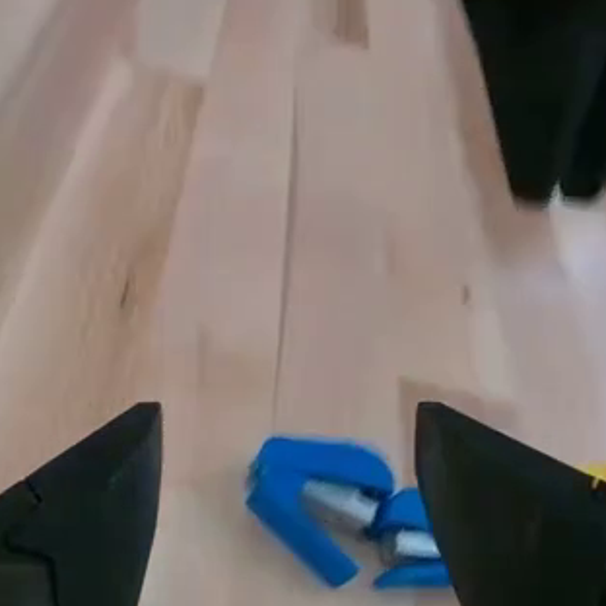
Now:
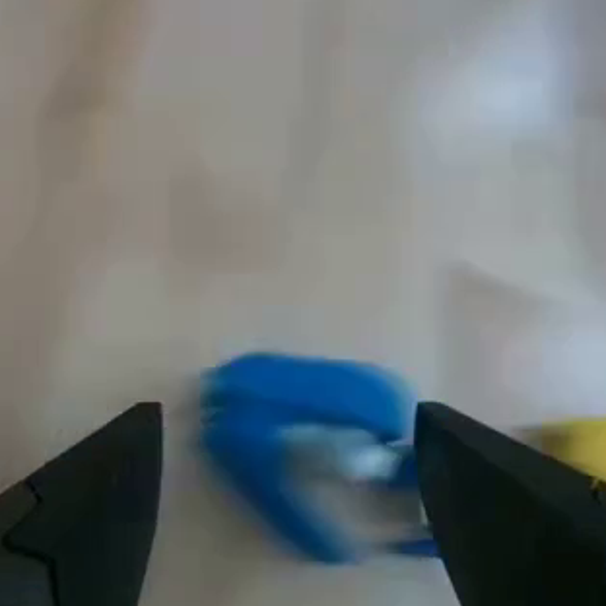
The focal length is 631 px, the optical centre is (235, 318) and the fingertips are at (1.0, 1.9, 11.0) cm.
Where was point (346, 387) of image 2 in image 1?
[341, 457]
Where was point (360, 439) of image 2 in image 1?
[355, 495]
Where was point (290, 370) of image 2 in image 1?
[302, 446]
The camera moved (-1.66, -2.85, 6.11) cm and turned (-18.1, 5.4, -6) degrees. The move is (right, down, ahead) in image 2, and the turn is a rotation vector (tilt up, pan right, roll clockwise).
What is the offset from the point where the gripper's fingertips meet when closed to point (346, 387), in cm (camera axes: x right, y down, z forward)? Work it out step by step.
Match in image 1: (341, 457)
Lens distortion: small
Without the rotation = (341, 457) rotated by (18.1, -5.4, 6) degrees = (274, 262)
Shift in y = 262 - 387 = -125 px
Pixels from centre = 262 - 318 = -56 px
Depth = (focal length * move down - pixels from centre * move ahead) / shift = (631 * (-2.85) - (-56) * 6.11) / (-125) = (-1798.35 - (-342.16)) / (-125) = -1456.19 / (-125) = 11.6 cm
Right of the camera = (x - centre x) * depth / focal length = (346 - 235) * 11.6 / 631 = 2.0 cm
Down from the camera = (y - centre y) * depth / focal length = (387 - 318) * 11.6 / 631 = 1.3 cm
From the fingertips = (right, down, depth) - fingertips = (2.0, 1.3, 11.6) - (1.0, 1.9, 11.0) = (1.0, -0.6, 0.6) cm
Between the fingers? maybe
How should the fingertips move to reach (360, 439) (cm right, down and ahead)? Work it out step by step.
Match in image 1: (355, 495)
Lens distortion: small
Without the rotation = (355, 495) rotated by (18.1, -5.4, 6) degrees = (283, 298)
Shift in y = 298 - 439 = -141 px
Pixels from centre = 298 - 318 = -20 px
Depth = (focal length * move down - pixels from centre * move ahead) / shift = (631 * (-2.85) - (-20) * 6.11) / (-141) = (-1798.35 - (-122.2)) / (-141) = -1676.15 / (-141) = 11.9 cm
Right of the camera = (x - centre x) * depth / focal length = (360 - 235) * 11.9 / 631 = 2.4 cm
Down from the camera = (y - centre y) * depth / focal length = (439 - 318) * 11.9 / 631 = 2.3 cm
From the fingertips = (right, down, depth) - fingertips = (2.4, 2.3, 11.9) - (1.0, 1.9, 11.0) = (1.4, 0.4, 0.9) cm
Between the fingers? maybe
